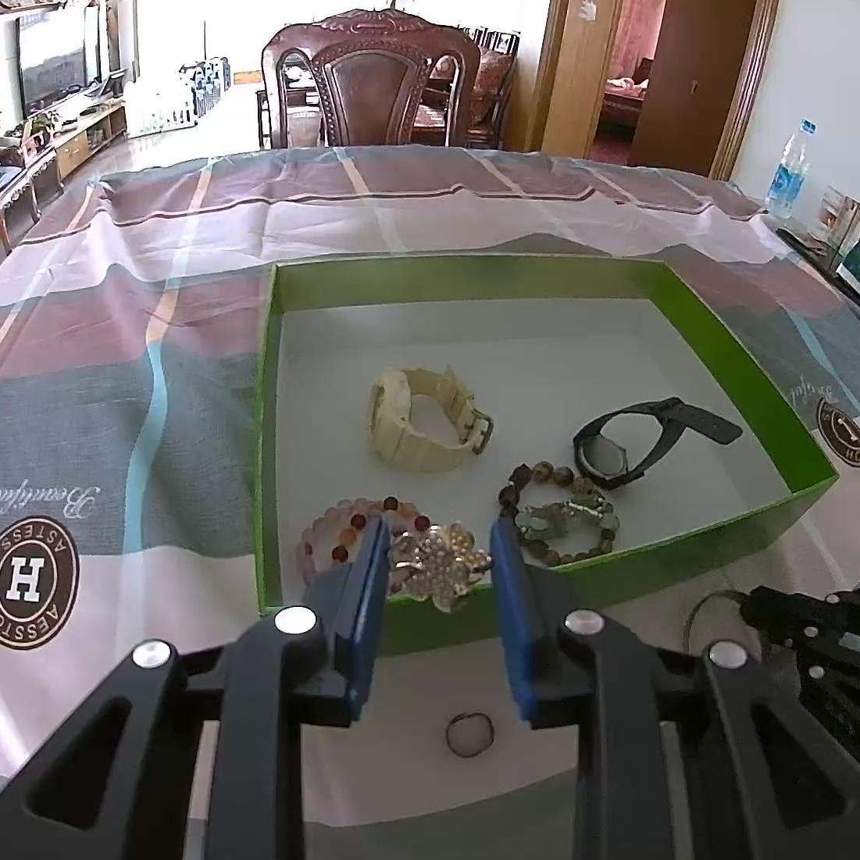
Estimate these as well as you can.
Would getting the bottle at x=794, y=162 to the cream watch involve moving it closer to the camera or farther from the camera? Closer
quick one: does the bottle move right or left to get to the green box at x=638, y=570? Left
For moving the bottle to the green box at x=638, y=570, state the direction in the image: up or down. Down
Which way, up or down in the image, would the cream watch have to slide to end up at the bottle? Up
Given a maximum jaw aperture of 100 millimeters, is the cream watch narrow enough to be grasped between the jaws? Yes
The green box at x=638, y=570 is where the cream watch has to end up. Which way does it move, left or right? Right
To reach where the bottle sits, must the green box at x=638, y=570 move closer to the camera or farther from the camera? Farther
